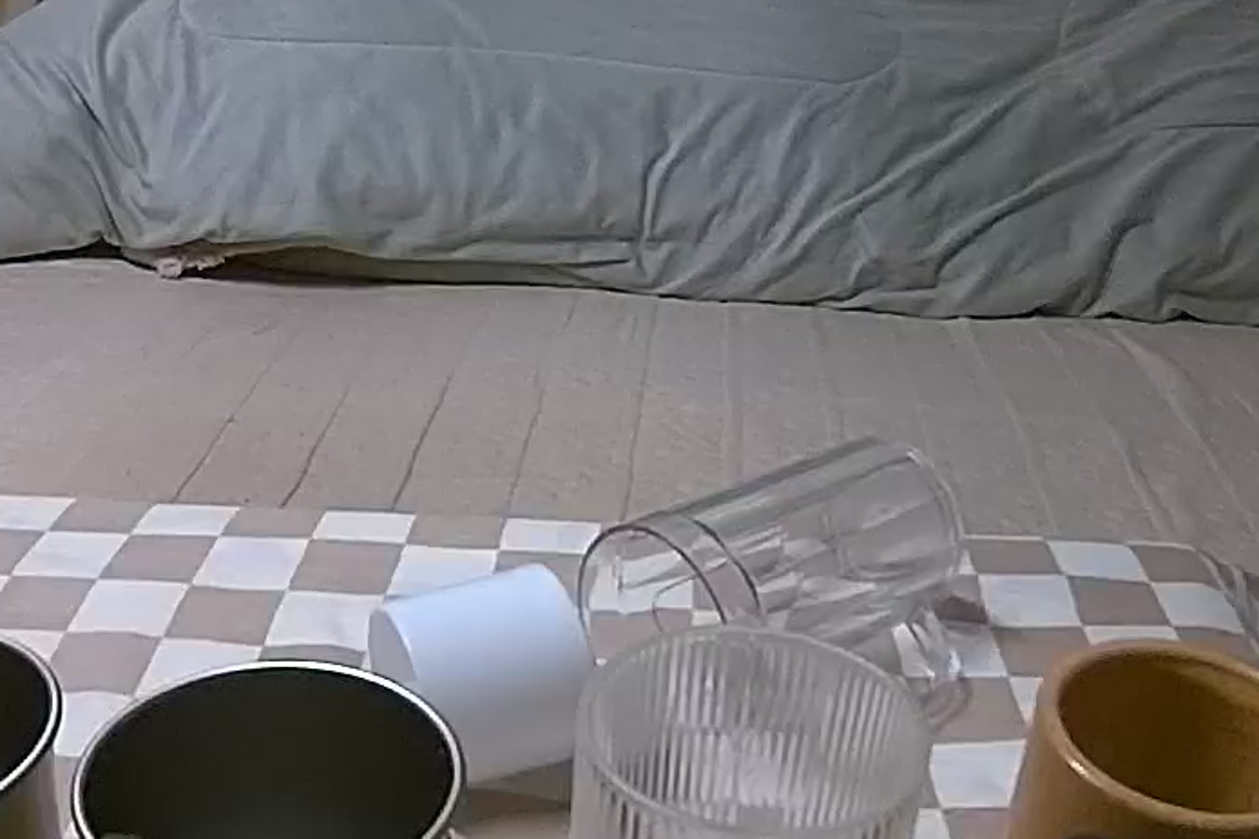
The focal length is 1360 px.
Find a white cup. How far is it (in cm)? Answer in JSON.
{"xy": [491, 651], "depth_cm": 41.0}
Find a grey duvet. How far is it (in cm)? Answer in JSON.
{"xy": [653, 71], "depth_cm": 111.6}
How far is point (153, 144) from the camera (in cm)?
106.8
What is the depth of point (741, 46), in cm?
113.4
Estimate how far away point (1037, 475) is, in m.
0.84
